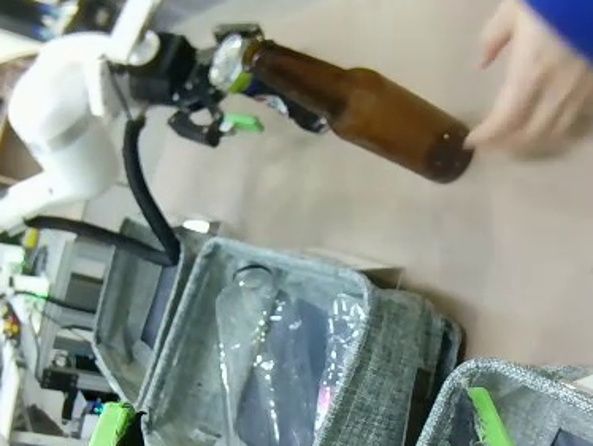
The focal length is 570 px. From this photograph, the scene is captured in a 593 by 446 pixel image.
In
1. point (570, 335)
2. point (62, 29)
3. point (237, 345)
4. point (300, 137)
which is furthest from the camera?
point (62, 29)

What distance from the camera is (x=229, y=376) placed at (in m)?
0.597

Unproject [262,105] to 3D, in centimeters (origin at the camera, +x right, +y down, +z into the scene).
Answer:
(-4.5, -15.6, 75.7)

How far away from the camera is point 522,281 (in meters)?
0.375

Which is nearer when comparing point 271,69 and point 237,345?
point 271,69

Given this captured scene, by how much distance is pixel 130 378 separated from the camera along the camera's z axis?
761 mm

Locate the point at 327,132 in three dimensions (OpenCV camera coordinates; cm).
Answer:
(3.3, -9.8, 61.8)

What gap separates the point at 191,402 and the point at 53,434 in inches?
79.63

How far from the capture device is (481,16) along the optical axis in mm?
471

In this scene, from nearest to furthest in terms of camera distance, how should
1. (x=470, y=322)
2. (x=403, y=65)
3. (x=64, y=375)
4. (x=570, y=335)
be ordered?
(x=570, y=335) < (x=470, y=322) < (x=403, y=65) < (x=64, y=375)

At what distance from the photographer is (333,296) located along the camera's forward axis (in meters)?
0.511

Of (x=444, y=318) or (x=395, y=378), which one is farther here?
(x=444, y=318)

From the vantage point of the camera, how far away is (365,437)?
1.154 ft

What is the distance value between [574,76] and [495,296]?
162 mm

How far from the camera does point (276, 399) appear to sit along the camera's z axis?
556 millimetres

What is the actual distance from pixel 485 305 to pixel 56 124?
1.602ft

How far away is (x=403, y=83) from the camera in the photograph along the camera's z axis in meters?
0.537

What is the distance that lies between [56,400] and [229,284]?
87.86 inches

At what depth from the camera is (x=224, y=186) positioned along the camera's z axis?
0.788m

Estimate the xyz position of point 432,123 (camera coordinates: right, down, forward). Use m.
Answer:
(0.101, -0.076, 0.422)

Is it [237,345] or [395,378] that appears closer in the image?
[395,378]

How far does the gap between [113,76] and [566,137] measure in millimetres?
457

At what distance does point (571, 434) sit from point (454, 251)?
0.173m
